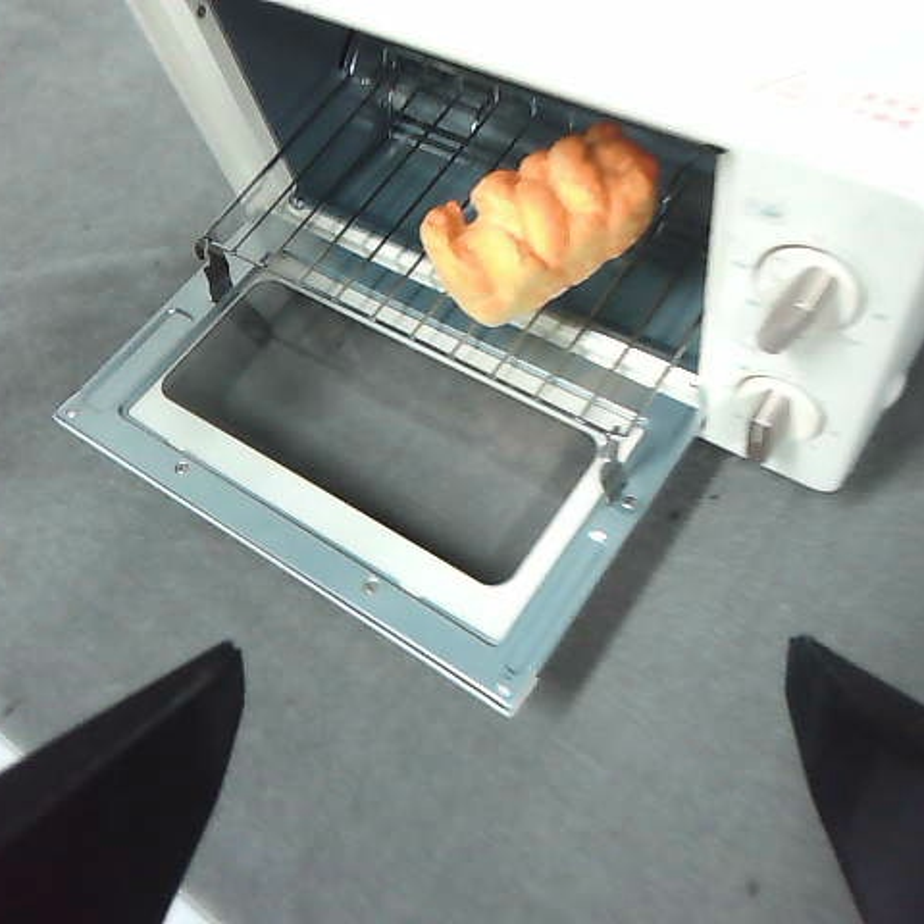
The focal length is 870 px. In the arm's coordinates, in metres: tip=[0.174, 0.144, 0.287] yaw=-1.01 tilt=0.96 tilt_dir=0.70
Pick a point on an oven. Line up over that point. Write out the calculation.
Oven: pixel (436, 466)
Going straight down, the gripper lands at: (635, 900)
Gap right in the picture: about -0.090 m
Gap up in the picture: about 0.202 m
Picture right, in the arm's axes = (cos(yaw), sin(yaw)) = (cos(-1.01), sin(-1.01)) = (0.532, -0.847)
Picture up, in the arm's axes = (-sin(yaw), cos(yaw)) = (0.847, 0.532)
Move = gap right * picture right + gap up * picture up = -0.090 * (0.532, -0.847) + 0.202 * (0.847, 0.532) = (0.123, 0.184) m
Goal = tip + move = (0.174, 0.144) + (0.123, 0.184) = (0.297, 0.328) m
Distance to move = sqrt(0.123^2 + 0.184^2) = 0.221 m
Lined up before moving (within 0.02 m)? 0.221 >= 0.02, so no
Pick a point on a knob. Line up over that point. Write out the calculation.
Knob: pixel (809, 289)
Going straight down, the gripper lands at: (635, 900)
Gap right in the picture: about 0.074 m
Gap up in the picture: about 0.152 m
Picture right, in the arm's axes = (cos(yaw), sin(yaw)) = (cos(-1.01), sin(-1.01)) = (0.532, -0.847)
Picture up, in the arm's axes = (-sin(yaw), cos(yaw)) = (0.847, 0.532)
Move = gap right * picture right + gap up * picture up = 0.074 * (0.532, -0.847) + 0.152 * (0.847, 0.532) = (0.168, 0.018) m
Goal = tip + move = (0.174, 0.144) + (0.168, 0.018) = (0.342, 0.162) m
Distance to move = sqrt(0.168^2 + 0.018^2) = 0.169 m
Lined up before moving (within 0.02 m)? 0.169 >= 0.02, so no
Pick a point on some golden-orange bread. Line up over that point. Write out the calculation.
Golden-orange bread: pixel (557, 216)
Going straight down, the gripper lands at: (635, 900)
Gap right in the picture: about -0.009 m
Gap up in the picture: about 0.238 m
Picture right, in the arm's axes = (cos(yaw), sin(yaw)) = (cos(-1.01), sin(-1.01)) = (0.532, -0.847)
Picture up, in the arm's axes = (-sin(yaw), cos(yaw)) = (0.847, 0.532)
Move = gap right * picture right + gap up * picture up = -0.009 * (0.532, -0.847) + 0.238 * (0.847, 0.532) = (0.197, 0.134) m
Goal = tip + move = (0.174, 0.144) + (0.197, 0.134) = (0.371, 0.278) m
Distance to move = sqrt(0.197^2 + 0.134^2) = 0.238 m
Lined up before moving (within 0.02 m)? 0.238 >= 0.02, so no
